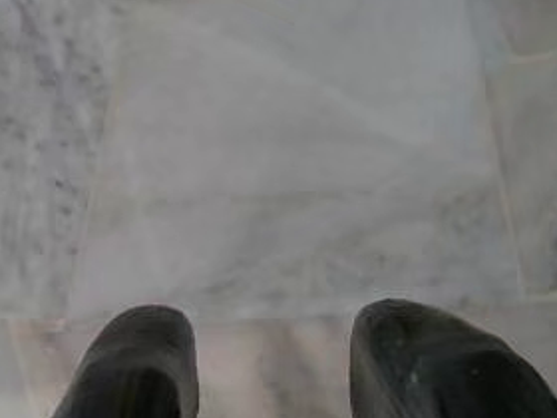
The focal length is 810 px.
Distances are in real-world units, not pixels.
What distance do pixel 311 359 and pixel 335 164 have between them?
18.7 cm

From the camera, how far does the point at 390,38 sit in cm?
83.8

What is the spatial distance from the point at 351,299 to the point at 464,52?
0.275 meters

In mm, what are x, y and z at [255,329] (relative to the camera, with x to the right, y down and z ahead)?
(-23, 110, 737)

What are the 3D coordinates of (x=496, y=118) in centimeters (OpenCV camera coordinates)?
(20.1, -8.4, 80.9)

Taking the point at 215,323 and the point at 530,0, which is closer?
the point at 215,323

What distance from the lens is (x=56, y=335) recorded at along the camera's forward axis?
73.7 centimetres

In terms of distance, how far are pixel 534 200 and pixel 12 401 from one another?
1.688 feet

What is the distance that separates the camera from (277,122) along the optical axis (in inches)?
31.60

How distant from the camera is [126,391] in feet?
0.230

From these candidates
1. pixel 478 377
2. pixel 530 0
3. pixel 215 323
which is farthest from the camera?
pixel 530 0

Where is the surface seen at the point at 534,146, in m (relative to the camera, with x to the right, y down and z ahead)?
(0.233, -0.057, 0.799)

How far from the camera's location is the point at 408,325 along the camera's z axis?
0.285ft

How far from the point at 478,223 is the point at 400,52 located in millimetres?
188

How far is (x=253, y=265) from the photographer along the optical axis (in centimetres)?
76.0

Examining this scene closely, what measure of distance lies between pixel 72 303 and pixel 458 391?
71.1 cm

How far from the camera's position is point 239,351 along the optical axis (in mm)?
732

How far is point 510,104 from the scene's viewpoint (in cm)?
81.6

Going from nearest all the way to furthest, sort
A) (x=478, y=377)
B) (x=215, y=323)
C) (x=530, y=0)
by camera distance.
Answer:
1. (x=478, y=377)
2. (x=215, y=323)
3. (x=530, y=0)

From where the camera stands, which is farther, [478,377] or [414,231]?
[414,231]

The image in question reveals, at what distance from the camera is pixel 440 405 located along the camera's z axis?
0.071 meters

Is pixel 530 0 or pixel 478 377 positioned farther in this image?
pixel 530 0

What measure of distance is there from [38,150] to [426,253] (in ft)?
1.264
